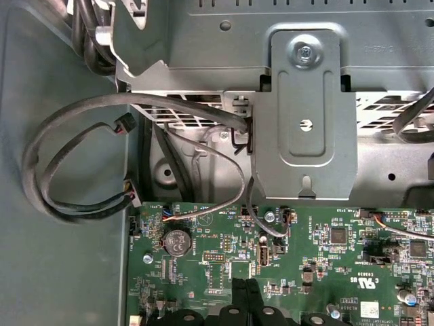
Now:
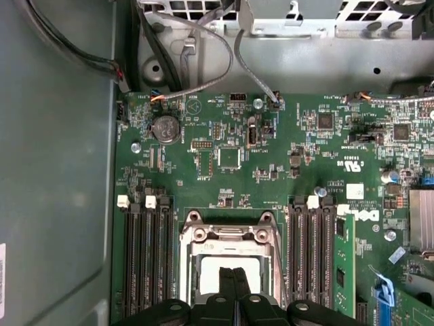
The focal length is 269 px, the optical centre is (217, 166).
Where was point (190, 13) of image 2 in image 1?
[202, 124]
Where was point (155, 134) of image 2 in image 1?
[167, 248]
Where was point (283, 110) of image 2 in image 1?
[295, 223]
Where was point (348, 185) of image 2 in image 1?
[362, 302]
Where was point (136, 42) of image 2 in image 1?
[148, 144]
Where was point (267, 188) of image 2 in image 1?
[278, 303]
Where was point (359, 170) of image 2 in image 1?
[373, 287]
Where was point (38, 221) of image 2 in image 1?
out of view
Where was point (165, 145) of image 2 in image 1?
[177, 257]
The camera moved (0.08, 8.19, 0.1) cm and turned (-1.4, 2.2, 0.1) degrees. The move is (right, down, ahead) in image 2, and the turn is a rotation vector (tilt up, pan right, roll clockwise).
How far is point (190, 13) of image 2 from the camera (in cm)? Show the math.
Same point in image 1: (202, 124)
Lens distortion: small
Without the rotation = (202, 124) rotated by (1.4, -2.2, -0.1) degrees = (191, 117)
Parallax in y = 117 − 13 = 104 px
Pixels from centre = 117 − 166 = -49 px
Depth = (focal length × move down − pixels from centre × move ahead) ÷ parallax = (269 × 8.19 − (-49) × 0.1) ÷ 104 = (2203.11 − (-4.9)) ÷ 104 = 2208.01 ÷ 104 = 21.2 cm
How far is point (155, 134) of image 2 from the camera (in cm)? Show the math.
Same point in image 1: (167, 248)
Lens distortion: small
Without the rotation = (167, 248) rotated by (1.4, -2.2, -0.1) degrees = (157, 242)
Parallax in y = 242 − 134 = 108 px
Pixels from centre = 242 − 166 = 76 px
Depth = (focal length × move down − pixels from centre × move ahead) ÷ parallax = (269 × 8.19 − 76 × 0.1) ÷ 108 = (2203.11 − 7.6) ÷ 108 = 2195.51 ÷ 108 = 20.3 cm
